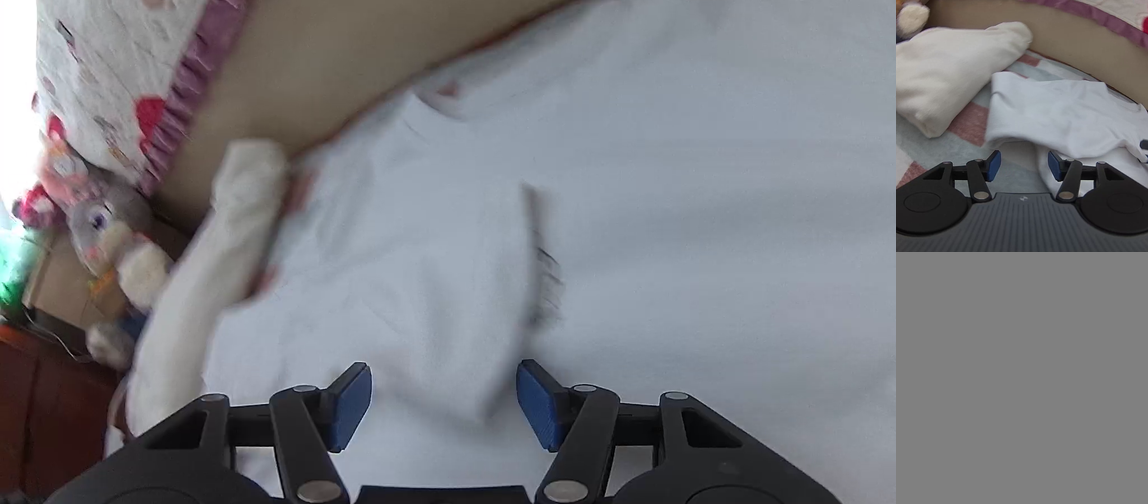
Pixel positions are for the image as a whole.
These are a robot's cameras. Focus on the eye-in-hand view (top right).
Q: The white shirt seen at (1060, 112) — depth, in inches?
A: 8.9 in
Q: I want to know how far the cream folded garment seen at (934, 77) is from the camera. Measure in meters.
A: 0.151 m
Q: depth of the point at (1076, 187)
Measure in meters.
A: 0.067 m
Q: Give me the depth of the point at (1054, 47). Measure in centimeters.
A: 39.6 cm
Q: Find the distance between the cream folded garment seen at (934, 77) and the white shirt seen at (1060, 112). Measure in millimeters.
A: 192 mm
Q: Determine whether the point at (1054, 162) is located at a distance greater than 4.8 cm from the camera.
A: yep
